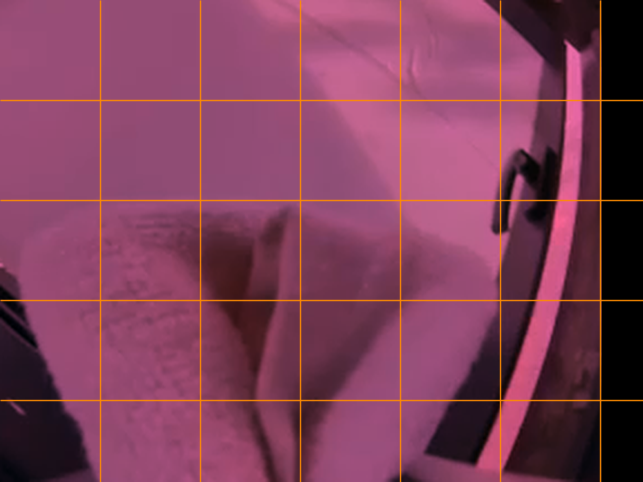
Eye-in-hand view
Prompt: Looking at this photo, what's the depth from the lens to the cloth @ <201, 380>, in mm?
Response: 61

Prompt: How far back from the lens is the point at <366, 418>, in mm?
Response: 69

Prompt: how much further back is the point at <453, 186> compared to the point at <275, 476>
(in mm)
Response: 238

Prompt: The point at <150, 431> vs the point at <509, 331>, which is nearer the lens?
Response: point at <150, 431>

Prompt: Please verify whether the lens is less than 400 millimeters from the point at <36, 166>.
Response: Yes.

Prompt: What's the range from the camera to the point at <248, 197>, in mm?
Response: 226

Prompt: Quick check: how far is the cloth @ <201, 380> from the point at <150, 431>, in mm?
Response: 14

